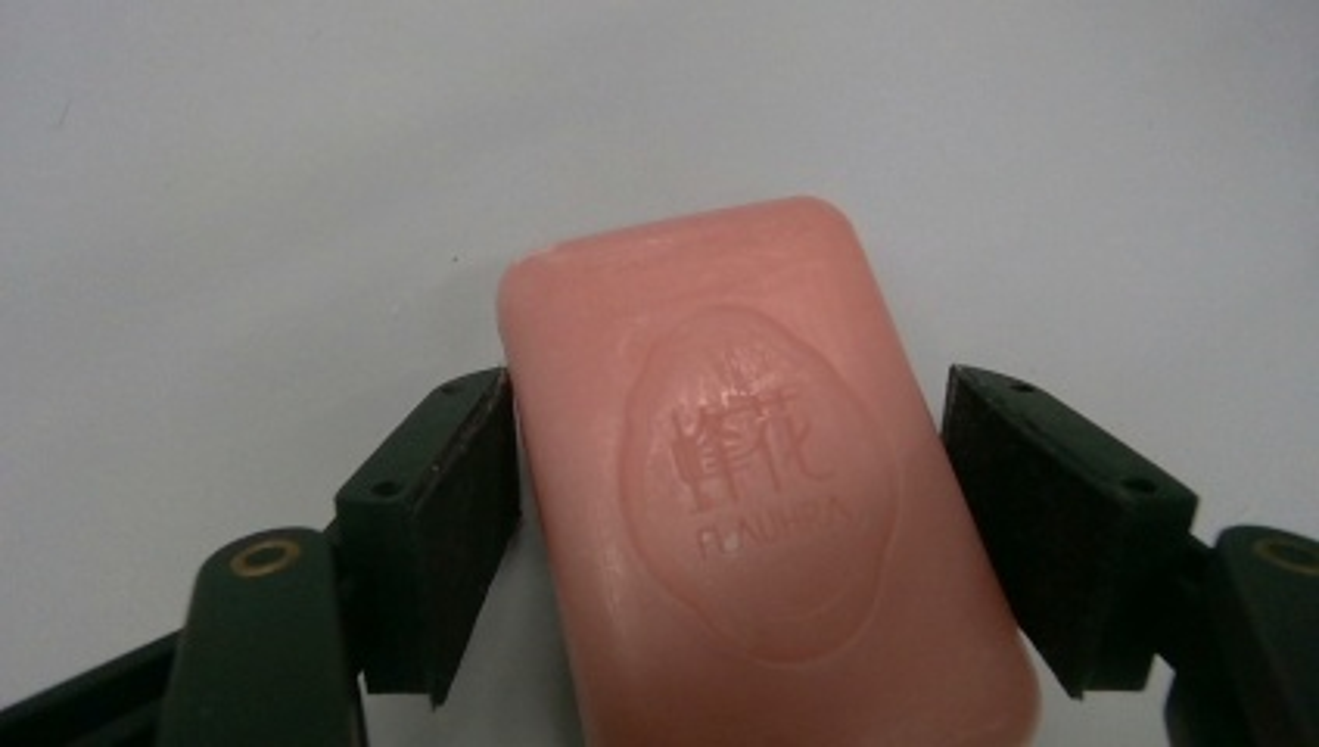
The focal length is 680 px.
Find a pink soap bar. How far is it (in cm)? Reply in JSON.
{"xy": [785, 611], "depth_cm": 7.7}
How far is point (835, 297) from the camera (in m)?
0.091
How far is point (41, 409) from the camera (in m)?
0.107
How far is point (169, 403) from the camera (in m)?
0.109
